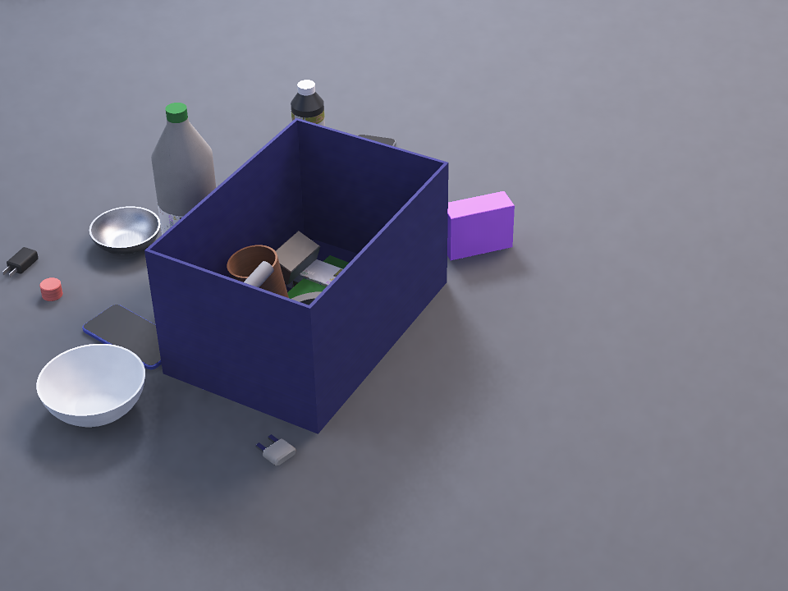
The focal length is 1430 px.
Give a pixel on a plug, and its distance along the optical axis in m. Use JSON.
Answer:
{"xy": [277, 451], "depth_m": 1.905}

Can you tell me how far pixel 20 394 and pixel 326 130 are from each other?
0.588 metres

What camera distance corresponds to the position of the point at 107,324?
83.65 inches

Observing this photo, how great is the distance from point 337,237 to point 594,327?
1.426 ft

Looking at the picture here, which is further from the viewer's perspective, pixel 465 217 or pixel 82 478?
pixel 465 217

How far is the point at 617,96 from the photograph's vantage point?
2.635 meters

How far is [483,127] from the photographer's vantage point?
8.386 feet

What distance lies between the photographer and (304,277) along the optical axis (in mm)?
2164

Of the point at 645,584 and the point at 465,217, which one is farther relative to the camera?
the point at 465,217

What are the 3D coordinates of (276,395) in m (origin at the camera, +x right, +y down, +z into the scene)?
(-0.160, 0.135, 1.947)

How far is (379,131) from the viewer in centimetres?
255.0

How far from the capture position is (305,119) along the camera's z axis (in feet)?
8.057

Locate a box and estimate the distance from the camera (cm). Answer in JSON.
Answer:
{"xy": [479, 225], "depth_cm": 222.6}

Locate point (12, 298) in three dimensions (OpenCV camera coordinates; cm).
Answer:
(-58.2, 0.4, 219.0)

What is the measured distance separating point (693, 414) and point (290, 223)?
0.694 metres

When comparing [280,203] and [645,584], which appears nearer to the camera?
[645,584]

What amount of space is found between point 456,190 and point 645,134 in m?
0.379

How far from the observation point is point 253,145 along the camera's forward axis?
2519 mm

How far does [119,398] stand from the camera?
2.003 metres
